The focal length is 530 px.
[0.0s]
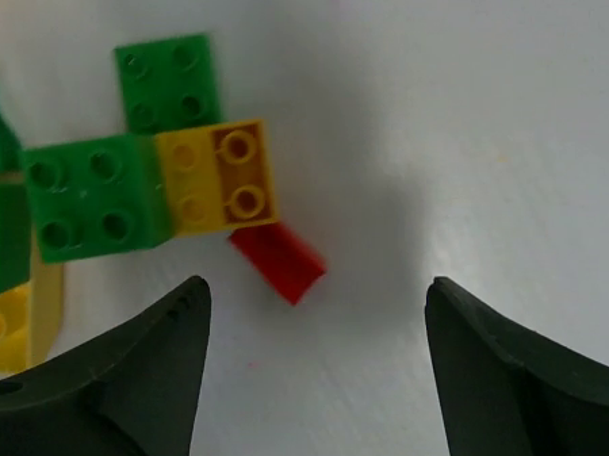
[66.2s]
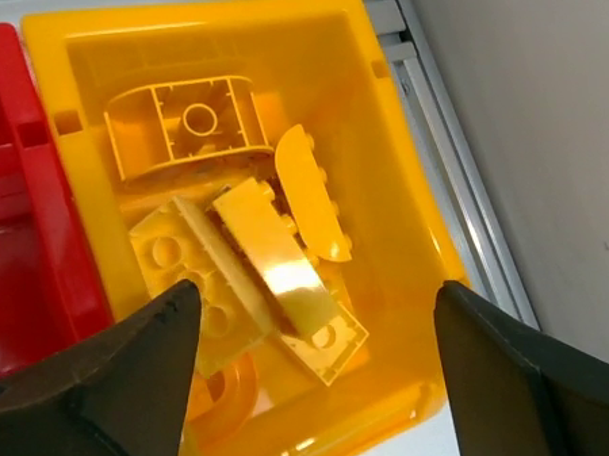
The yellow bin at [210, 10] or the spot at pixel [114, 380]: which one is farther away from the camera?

The yellow bin at [210, 10].

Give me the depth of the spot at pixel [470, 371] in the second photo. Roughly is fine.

115 mm.

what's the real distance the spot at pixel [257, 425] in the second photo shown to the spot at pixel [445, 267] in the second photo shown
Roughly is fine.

105 mm.

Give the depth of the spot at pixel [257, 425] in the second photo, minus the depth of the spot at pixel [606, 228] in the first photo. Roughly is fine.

51 mm.

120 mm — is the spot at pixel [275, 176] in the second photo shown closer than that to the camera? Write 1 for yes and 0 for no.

0

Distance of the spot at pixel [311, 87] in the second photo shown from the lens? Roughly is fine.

246 mm.

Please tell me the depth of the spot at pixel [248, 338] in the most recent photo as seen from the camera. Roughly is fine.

205 mm.

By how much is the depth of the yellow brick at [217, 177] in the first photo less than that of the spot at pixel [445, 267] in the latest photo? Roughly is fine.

51 mm.

